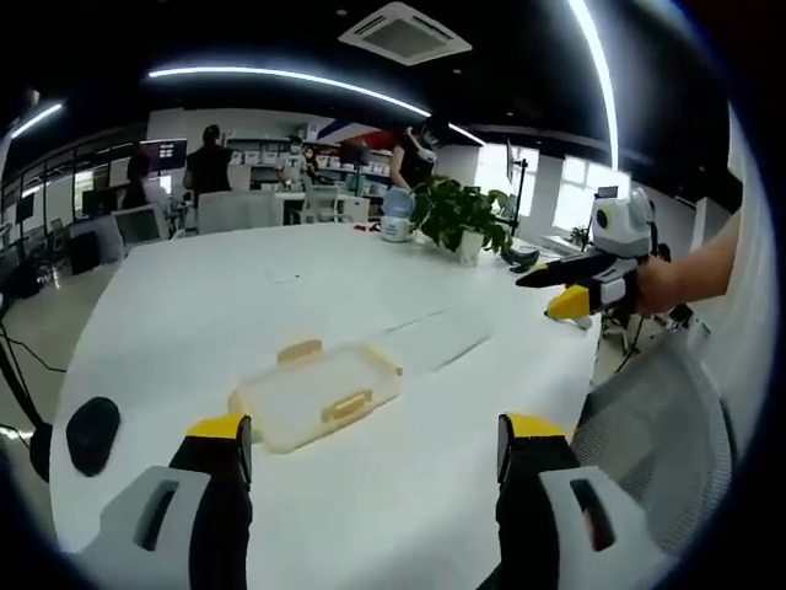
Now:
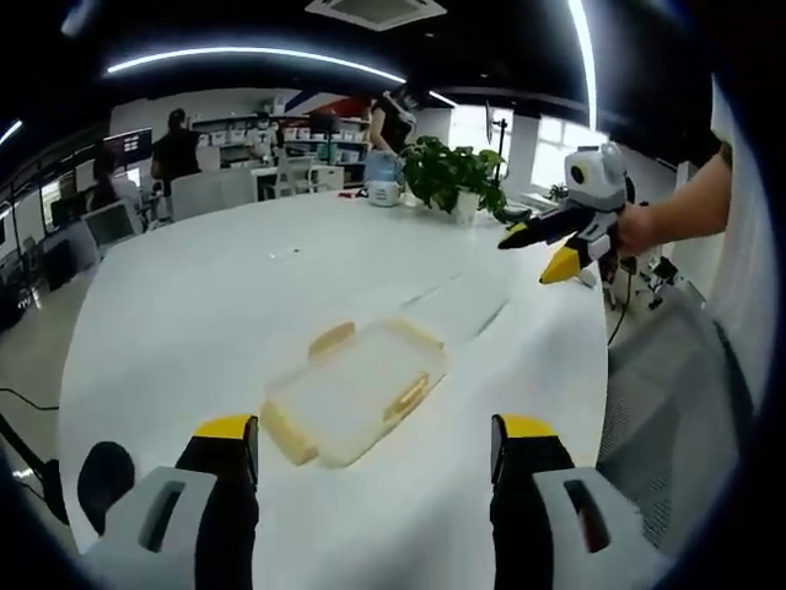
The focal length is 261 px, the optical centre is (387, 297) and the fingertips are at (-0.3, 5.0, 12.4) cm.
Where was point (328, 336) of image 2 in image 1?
[295, 348]
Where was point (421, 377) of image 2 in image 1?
[362, 392]
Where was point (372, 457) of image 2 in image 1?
[310, 451]
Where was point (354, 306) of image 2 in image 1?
[332, 329]
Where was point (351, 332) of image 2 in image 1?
[317, 349]
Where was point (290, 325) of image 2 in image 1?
[273, 337]
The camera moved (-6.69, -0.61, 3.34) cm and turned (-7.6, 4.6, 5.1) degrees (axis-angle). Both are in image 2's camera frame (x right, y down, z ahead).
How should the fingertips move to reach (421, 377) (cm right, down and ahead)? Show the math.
In image 1: (362, 392)
Lens distortion: small
Corrected for the turn = (362, 392) rotated by (7.6, -4.6, -5.1) degrees = (349, 358)
Disparity in x = 349 - 421 = -72 px
Pixels from centre = 349 - 387 = -38 px
Depth = (focal length * move right - pixels from centre * move ahead) / disparity = (261 * (-6.69) - (-38) * 3.34) / (-72) = (-1746.09 - (-126.92)) / (-72) = -1619.17 / (-72) = 22.5 cm
Right of the camera: about 3.1 cm
Down from the camera: about 7.2 cm
From the fingertips = (right, down, depth) - fingertips = (3.1, 7.2, 22.5) - (-0.3, 5.0, 12.4) = (3.4, 2.2, 10.1) cm
If I closed now, would that point be between the fingertips? no
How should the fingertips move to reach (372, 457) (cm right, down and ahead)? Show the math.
In image 1: (310, 451)
Lens distortion: too large to triangulate
Estimated depth: about 17.9 cm
Right of the camera: about -1.2 cm
Down from the camera: about 12.8 cm
From the fingertips = (right, down, depth) - fingertips = (-1.2, 12.8, 17.9) - (-0.3, 5.0, 12.4) = (-0.9, 7.8, 5.5) cm
If I closed now, would that point be between the fingertips? no
